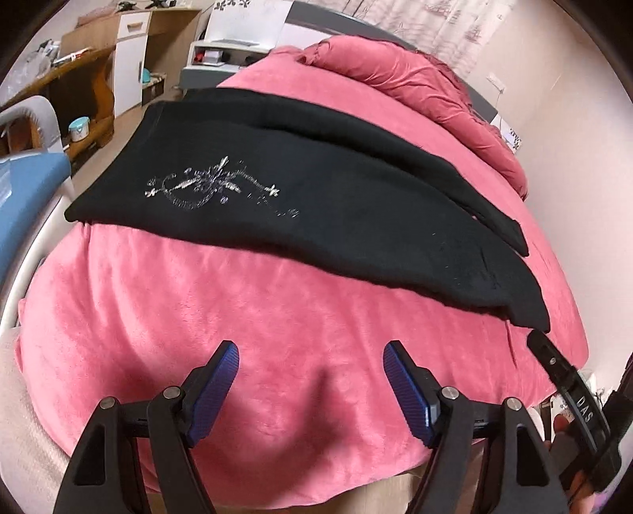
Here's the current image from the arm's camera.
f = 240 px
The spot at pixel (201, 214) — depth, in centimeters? Its depth is about 18.1 centimetres.
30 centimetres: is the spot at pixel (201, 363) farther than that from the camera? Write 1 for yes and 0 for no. 0
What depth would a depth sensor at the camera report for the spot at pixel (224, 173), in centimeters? Approximately 20.9 centimetres.
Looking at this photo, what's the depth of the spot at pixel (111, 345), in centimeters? 11.4 centimetres from the camera.
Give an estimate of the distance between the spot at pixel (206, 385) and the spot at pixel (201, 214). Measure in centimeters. approx 14.7 centimetres
